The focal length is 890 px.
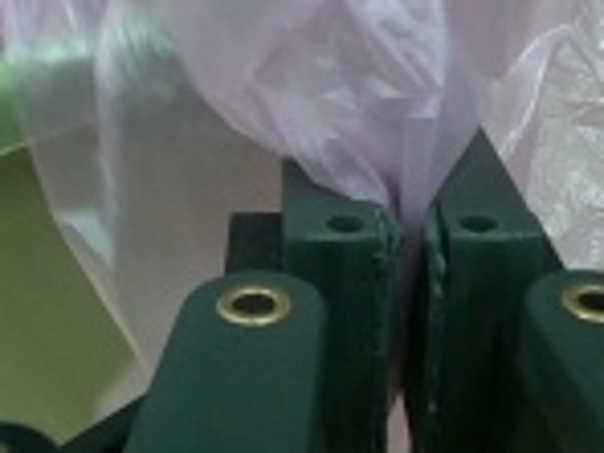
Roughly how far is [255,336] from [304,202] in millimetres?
23

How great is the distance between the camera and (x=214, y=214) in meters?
0.119

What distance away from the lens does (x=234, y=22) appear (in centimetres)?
9.4

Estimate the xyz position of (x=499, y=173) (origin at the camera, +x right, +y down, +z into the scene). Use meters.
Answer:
(0.021, -0.006, 0.096)

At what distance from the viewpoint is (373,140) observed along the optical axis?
0.312 feet

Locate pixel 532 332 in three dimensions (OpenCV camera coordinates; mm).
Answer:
(19, 9, 74)

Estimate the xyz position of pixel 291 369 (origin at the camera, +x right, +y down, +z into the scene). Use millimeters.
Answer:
(-1, 11, 68)

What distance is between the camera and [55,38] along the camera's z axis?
101mm

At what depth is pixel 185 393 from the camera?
65mm

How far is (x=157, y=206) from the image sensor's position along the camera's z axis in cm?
11.8

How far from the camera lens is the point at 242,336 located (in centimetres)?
7.2

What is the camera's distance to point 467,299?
0.279 feet

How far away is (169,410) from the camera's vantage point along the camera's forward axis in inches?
2.51
